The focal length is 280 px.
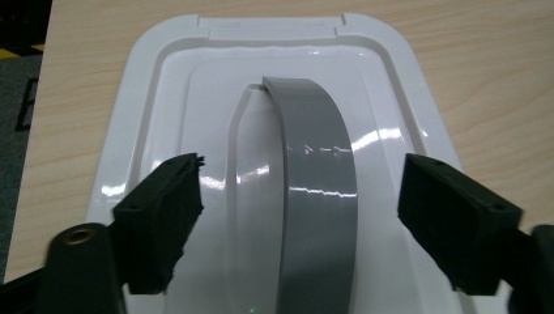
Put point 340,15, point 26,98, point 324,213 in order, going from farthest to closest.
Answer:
1. point 26,98
2. point 340,15
3. point 324,213

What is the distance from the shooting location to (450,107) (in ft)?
0.542

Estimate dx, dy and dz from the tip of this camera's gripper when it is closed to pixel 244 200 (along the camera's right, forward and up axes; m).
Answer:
(-0.025, 0.019, -0.013)

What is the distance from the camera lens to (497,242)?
65mm

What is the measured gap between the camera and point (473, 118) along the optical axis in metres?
0.163

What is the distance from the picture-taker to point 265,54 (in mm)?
175

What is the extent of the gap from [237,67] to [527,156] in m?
0.169

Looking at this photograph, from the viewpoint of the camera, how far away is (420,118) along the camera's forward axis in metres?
0.153

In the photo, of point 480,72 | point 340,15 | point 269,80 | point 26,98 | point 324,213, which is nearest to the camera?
point 324,213

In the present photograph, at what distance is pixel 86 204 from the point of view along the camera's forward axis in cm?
13.2

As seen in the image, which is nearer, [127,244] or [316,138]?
[127,244]

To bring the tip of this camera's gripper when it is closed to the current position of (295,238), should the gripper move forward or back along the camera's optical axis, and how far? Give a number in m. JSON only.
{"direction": "back", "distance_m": 0.025}

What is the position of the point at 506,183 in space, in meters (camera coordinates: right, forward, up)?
(0.118, 0.145, -0.014)

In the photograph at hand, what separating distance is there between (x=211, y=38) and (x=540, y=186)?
0.652 ft

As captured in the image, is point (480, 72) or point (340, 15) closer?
point (480, 72)

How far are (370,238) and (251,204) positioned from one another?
55mm

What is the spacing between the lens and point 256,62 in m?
0.171

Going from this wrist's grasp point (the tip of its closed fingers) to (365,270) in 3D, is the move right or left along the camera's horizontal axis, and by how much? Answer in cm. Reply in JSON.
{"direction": "right", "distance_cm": 2.7}

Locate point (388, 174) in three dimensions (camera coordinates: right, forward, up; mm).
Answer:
(56, 142, -9)

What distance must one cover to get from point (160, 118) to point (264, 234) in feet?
0.276

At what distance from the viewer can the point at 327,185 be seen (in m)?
0.093

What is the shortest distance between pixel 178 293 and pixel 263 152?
0.072m

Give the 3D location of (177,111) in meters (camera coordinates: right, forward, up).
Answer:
(-0.055, 0.155, 0.025)

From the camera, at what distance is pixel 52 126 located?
15.2cm

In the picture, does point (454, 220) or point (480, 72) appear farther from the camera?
point (480, 72)

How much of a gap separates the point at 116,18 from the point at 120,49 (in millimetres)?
30

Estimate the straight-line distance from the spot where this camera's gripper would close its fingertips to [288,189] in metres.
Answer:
0.024
